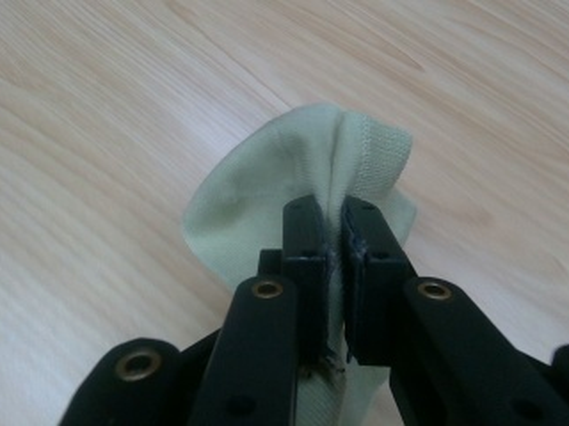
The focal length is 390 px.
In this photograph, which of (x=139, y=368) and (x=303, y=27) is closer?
(x=139, y=368)

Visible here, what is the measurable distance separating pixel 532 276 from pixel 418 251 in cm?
5.6

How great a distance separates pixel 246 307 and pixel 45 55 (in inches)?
8.19

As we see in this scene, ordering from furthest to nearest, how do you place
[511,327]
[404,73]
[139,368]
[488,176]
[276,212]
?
1. [404,73]
2. [488,176]
3. [511,327]
4. [276,212]
5. [139,368]

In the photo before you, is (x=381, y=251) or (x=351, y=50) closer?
(x=381, y=251)

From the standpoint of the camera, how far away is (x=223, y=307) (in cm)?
16.6

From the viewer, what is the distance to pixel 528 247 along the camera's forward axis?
0.19 metres

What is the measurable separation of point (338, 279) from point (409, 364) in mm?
29

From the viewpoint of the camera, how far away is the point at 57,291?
0.534 ft

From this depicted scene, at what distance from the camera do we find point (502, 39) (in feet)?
0.77

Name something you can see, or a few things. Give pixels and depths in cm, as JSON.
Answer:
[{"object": "sock", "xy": [287, 178], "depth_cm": 14.2}]

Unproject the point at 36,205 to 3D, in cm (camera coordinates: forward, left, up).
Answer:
(17.5, 11.2, 0.4)

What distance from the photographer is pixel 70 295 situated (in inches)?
6.41

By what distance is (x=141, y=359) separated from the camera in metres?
0.06

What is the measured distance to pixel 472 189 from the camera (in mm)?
196

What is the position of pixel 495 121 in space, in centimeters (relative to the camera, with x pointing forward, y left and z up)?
(21.2, -11.7, 5.1)

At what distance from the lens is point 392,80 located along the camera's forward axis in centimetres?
21.7

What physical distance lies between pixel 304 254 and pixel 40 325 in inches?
5.34
